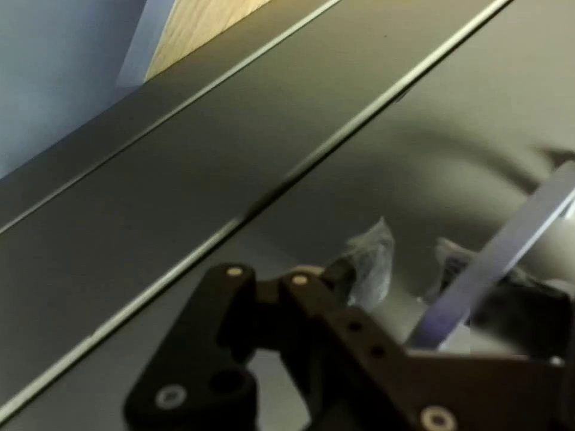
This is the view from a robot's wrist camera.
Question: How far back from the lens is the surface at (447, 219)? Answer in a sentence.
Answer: The depth of the surface at (447, 219) is 17.4 cm.

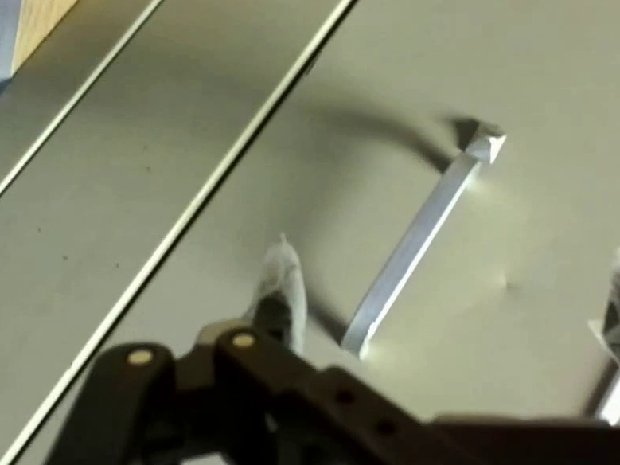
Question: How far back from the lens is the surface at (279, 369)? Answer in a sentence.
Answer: The depth of the surface at (279, 369) is 10.3 cm.

